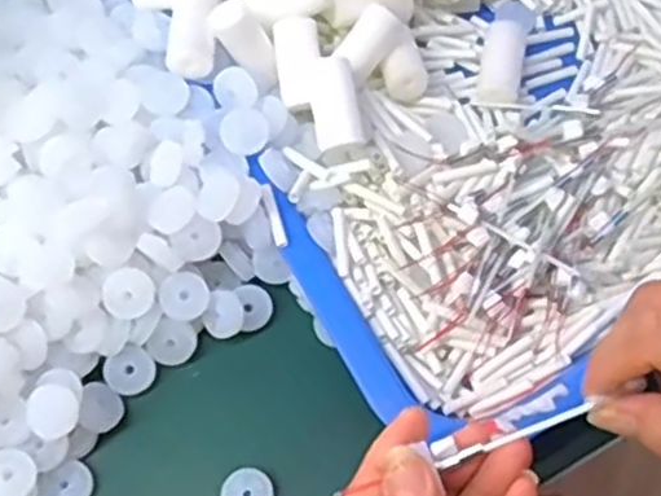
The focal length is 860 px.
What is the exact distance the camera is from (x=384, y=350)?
14.26 inches

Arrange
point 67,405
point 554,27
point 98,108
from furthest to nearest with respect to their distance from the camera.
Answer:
point 554,27 → point 98,108 → point 67,405

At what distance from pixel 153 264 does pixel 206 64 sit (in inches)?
3.67

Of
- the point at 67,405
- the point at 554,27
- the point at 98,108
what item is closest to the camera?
the point at 67,405

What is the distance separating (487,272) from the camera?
0.370 meters

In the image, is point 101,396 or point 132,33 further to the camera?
point 132,33

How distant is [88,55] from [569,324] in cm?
25.5

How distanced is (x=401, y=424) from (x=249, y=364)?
0.103 m

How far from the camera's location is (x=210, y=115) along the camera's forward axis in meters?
0.401

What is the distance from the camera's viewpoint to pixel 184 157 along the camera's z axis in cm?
37.9

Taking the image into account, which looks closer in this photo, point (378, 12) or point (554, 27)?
point (378, 12)

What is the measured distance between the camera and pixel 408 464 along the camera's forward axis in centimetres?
28.0

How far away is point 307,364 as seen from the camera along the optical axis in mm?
382

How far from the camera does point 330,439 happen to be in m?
0.367

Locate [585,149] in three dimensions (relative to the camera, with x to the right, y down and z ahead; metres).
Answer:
(0.121, -0.047, 0.397)

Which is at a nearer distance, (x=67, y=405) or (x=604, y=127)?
(x=67, y=405)

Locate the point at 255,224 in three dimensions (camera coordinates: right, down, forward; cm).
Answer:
(-3.2, -1.0, 37.4)

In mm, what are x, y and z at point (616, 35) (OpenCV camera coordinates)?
(152, -113, 445)

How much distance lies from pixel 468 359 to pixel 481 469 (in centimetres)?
7.9

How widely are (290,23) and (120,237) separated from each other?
0.126 metres

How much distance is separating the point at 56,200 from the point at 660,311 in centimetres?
24.8

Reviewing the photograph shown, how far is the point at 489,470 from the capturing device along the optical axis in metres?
0.295

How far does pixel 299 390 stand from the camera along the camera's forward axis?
378 millimetres
